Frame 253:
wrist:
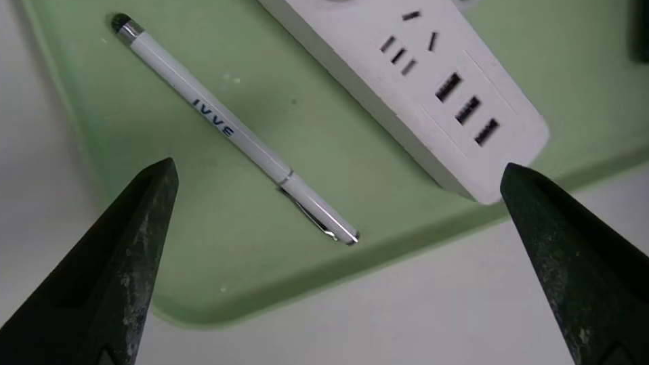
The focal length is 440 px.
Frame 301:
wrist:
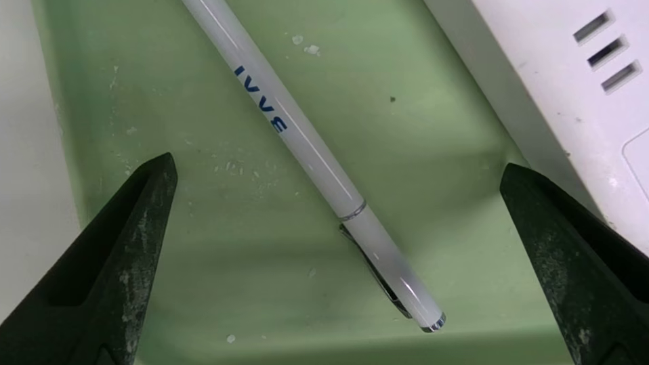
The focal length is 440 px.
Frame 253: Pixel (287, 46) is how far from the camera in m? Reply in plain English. The z-distance from the camera to pixel (287, 46) is 0.191 m.
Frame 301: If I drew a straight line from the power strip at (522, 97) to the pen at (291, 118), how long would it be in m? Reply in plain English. Between the power strip at (522, 97) and the pen at (291, 118), the distance is 0.056 m.
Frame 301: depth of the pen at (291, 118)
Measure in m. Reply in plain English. The range from the camera to the pen at (291, 118) is 0.116 m.
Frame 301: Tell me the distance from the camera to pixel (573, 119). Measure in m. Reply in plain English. The distance between the lens and pixel (573, 119) is 0.098 m.
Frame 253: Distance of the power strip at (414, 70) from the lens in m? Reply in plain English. In camera coordinates, the power strip at (414, 70) has a depth of 0.179 m.
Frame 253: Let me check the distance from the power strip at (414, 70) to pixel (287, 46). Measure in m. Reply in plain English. Straight-line distance, the power strip at (414, 70) to pixel (287, 46): 0.056 m.
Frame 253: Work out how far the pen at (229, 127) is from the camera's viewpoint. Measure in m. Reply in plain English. The camera's distance to the pen at (229, 127) comes out to 0.181 m.
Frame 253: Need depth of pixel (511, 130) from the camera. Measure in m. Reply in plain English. As far as I can tell, pixel (511, 130) is 0.199 m from the camera.
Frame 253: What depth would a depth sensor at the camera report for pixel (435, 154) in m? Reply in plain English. Looking through the camera, pixel (435, 154) is about 0.191 m away.
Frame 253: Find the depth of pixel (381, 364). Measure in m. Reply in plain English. The camera sees pixel (381, 364) at a depth of 0.242 m.
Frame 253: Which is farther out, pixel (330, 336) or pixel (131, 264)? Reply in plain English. In terms of distance to the camera, between pixel (330, 336) and pixel (131, 264) the larger belongs to pixel (330, 336).
